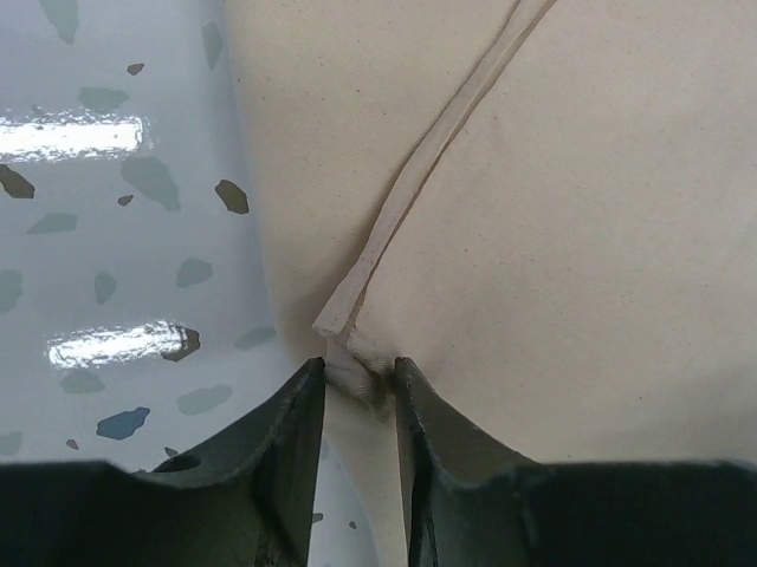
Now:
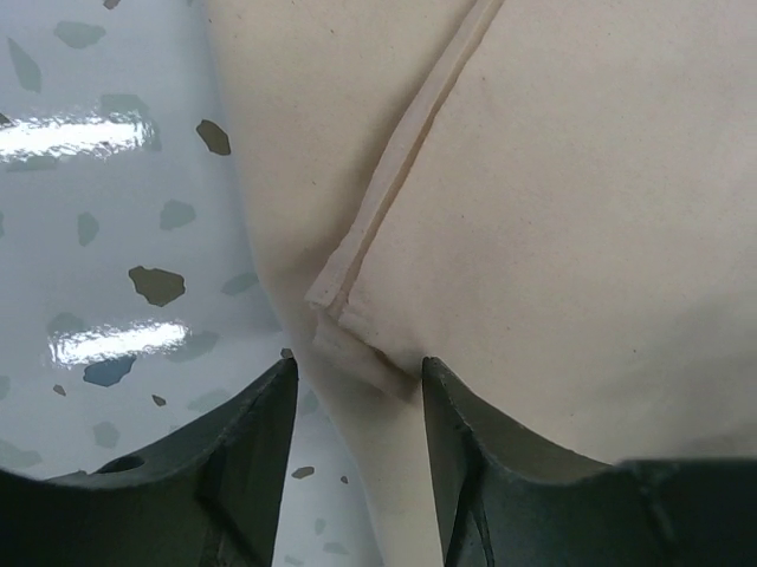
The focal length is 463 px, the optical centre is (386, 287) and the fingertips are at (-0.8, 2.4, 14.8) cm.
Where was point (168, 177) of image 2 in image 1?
[186, 236]
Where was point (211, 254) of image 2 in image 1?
[226, 310]
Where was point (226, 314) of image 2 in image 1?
[240, 368]
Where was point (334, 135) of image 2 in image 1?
[355, 191]
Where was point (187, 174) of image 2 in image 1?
[205, 232]
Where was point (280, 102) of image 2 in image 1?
[305, 161]
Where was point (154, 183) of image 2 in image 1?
[172, 242]
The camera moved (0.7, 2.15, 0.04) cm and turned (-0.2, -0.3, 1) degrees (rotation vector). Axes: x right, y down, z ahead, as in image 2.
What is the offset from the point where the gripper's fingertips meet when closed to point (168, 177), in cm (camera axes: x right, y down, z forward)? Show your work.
Match in image 1: (186, 236)
Lens distortion: small
With the camera's turn undone = (186, 236) rotated by (0.2, 0.3, -1) degrees = (188, 238)
Shift in y = 238 - 177 = 61 px
Pixels from centre = 238 - 287 = -49 px
Depth = (focal length · move down - pixels from centre · move ahead) / shift = (463 · 2.15 - (-49) · 0.04) / 61 = (995.45 - (-1.96)) / 61 = 997.41 / 61 = 16.4 cm
Right of the camera = (x - centre x) · depth / focal length = (168 - 386) · 16.4 / 463 = -7.7 cm
Down from the camera = (y - centre y) · depth / focal length = (177 - 287) · 16.4 / 463 = -3.9 cm
From the fingertips = (right, down, depth) - fingertips = (-7.7, -3.9, 16.4) - (-0.8, 2.4, 14.8) = (-6.9, -6.3, 1.6) cm
Between the fingers? no
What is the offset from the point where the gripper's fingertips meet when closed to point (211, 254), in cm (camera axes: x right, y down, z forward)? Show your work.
Match in image 1: (226, 310)
Lens distortion: small
With the camera's turn undone = (226, 310) rotated by (0.2, 0.3, -1) degrees = (229, 311)
Shift in y = 311 - 254 = 57 px
Pixels from centre = 311 - 287 = 24 px
Depth = (focal length · move down - pixels from centre · move ahead) / shift = (463 · 2.15 - 24 · 0.04) / 57 = (995.45 - 0.96) / 57 = 994.49 / 57 = 17.4 cm
Right of the camera = (x - centre x) · depth / focal length = (211 - 386) · 17.4 / 463 = -6.6 cm
Down from the camera = (y - centre y) · depth / focal length = (254 - 287) · 17.4 / 463 = -1.2 cm
From the fingertips = (right, down, depth) - fingertips = (-6.6, -1.2, 17.4) - (-0.8, 2.4, 14.8) = (-5.8, -3.6, 2.6) cm
Between the fingers? no
